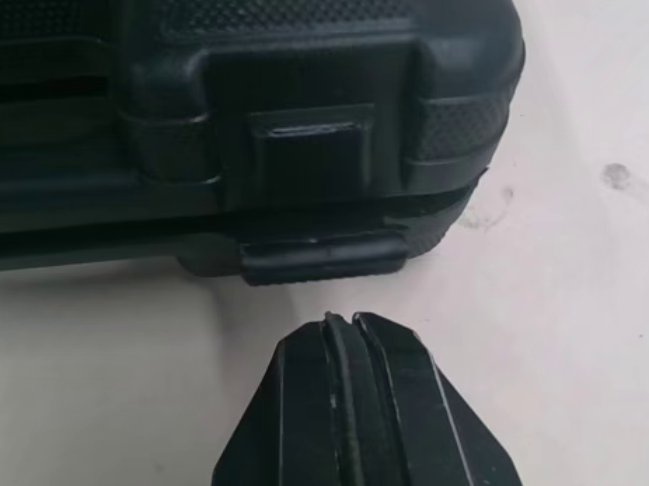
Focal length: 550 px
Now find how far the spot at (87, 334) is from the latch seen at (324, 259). approx. 5.7 centimetres
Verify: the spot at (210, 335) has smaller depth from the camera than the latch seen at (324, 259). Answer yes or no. no
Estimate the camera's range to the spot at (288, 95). approx. 7.6 centimetres
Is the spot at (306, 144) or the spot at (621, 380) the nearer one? the spot at (306, 144)
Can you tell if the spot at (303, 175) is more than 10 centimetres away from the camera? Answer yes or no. no
